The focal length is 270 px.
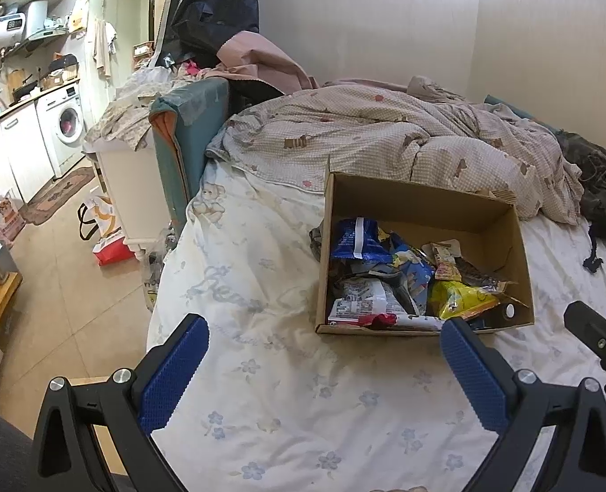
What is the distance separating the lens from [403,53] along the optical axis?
131.5 centimetres

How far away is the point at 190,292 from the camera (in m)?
0.375

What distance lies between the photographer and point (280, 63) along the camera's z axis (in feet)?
3.033

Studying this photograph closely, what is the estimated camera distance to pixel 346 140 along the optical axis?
644mm

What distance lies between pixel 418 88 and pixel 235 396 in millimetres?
1486

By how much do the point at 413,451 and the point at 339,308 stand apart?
0.188 m

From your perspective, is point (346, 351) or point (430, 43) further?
point (430, 43)

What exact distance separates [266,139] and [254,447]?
689mm

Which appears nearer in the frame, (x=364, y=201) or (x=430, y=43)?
(x=364, y=201)

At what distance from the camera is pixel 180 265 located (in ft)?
1.406

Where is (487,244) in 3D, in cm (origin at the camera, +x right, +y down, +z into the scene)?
(30.5, 0.0, 38.0)

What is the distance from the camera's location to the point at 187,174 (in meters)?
0.538

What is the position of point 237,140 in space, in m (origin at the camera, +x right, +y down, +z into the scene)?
(-0.192, -0.302, 0.732)

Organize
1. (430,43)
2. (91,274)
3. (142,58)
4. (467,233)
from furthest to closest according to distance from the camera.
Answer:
(142,58) > (430,43) > (91,274) > (467,233)

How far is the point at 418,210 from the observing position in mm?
372

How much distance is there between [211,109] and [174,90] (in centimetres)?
15.7

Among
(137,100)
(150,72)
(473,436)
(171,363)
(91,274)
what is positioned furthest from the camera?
(91,274)

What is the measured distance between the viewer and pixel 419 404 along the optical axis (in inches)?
10.24

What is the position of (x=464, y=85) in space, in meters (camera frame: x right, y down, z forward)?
(1.102, -1.115, 1.411)

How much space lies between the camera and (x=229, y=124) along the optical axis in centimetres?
77.1

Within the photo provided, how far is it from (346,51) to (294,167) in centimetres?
121.4

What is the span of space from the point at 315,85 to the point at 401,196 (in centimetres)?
105.1
